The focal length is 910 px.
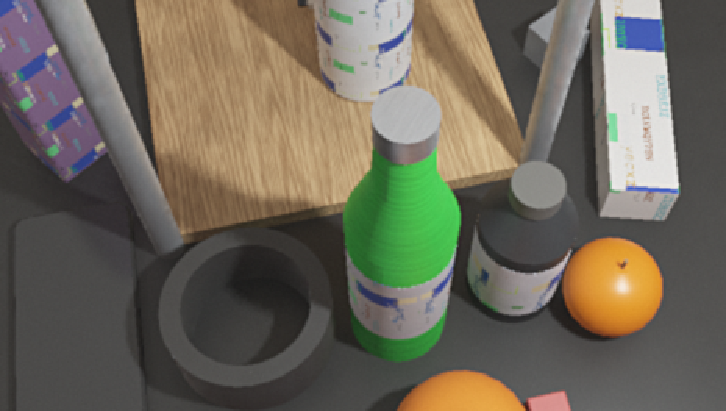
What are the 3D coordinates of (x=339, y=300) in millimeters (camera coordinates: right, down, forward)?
(-15, 62, 597)

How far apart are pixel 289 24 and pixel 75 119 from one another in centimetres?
17.4

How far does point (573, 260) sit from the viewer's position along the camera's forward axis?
0.56 meters

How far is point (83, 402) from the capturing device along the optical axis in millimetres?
562

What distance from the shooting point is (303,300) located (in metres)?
0.60

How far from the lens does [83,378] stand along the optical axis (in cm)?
56.8

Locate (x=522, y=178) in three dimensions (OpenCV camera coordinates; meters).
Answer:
(0.086, -0.014, 0.489)

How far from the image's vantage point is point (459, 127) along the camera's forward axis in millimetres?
644

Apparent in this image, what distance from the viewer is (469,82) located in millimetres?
663

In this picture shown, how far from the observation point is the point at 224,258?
22.51 inches

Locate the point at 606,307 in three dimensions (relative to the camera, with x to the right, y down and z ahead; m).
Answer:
(0.146, 0.061, 0.540)

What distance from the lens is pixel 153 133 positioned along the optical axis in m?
0.65

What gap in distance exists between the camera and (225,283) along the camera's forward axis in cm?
60.0
